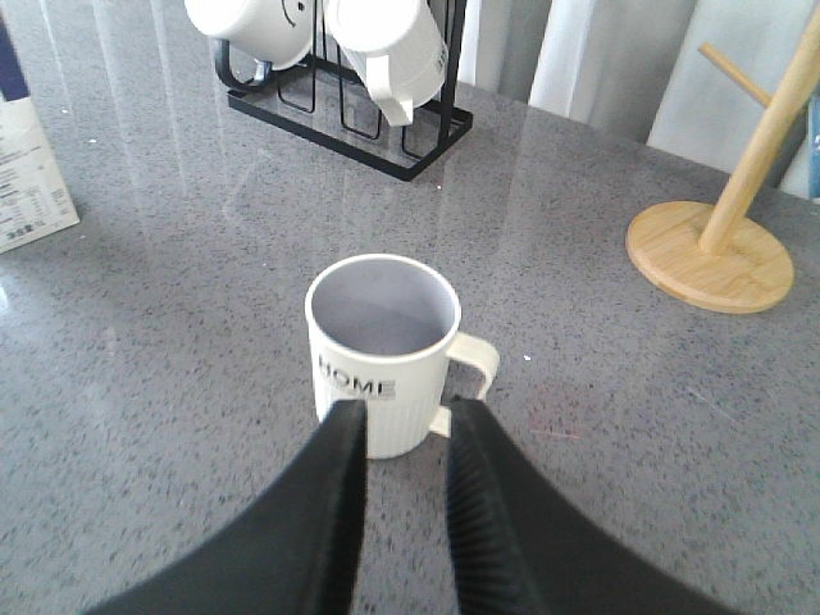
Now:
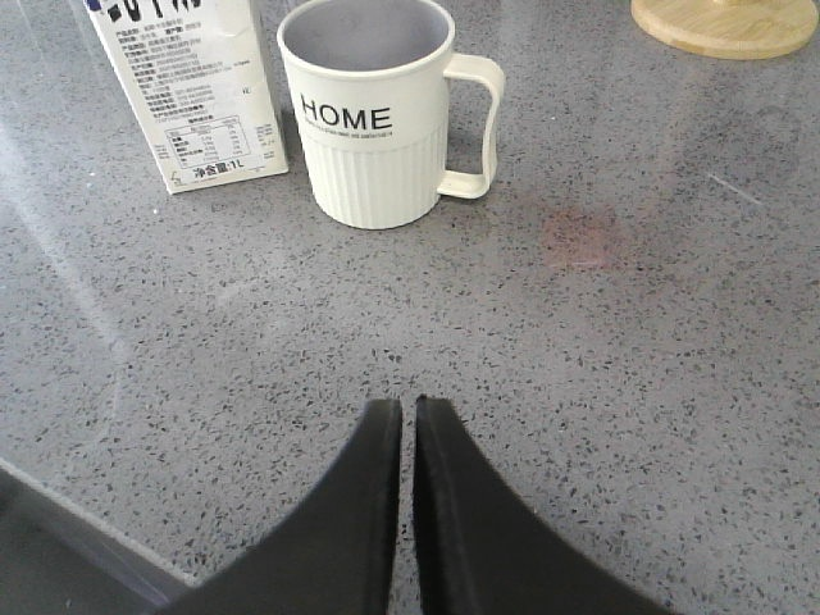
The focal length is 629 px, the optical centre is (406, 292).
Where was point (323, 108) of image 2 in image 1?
[337, 371]
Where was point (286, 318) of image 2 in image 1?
hidden
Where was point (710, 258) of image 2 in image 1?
[666, 535]
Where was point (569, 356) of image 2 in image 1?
out of view
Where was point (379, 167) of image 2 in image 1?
[379, 417]
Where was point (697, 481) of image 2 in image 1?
out of view
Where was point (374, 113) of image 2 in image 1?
[381, 385]
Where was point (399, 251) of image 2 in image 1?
[386, 484]
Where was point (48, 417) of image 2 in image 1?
out of view
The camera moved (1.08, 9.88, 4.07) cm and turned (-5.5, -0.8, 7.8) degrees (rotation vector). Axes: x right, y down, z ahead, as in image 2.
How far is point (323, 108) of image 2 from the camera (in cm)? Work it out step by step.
In image 1: (337, 371)
Lens distortion: small
Corrected for the turn = (337, 371) rotated by (5.5, 0.8, -7.8) degrees = (354, 318)
Parallax in y = 318 - 108 = 210 px
Pixels from centre = 318 - 292 = 26 px
Depth = (focal length * move down - pixels from centre * move ahead) / parallax = (629 * 9.88 - 26 * 4.07) / 210 = (6214.52 - 105.82) / 210 = 6108.7 / 210 = 29.1 cm
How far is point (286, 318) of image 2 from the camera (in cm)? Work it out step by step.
In image 1: hidden, so can't triangulate
Estimated depth ≈ 30.8 cm
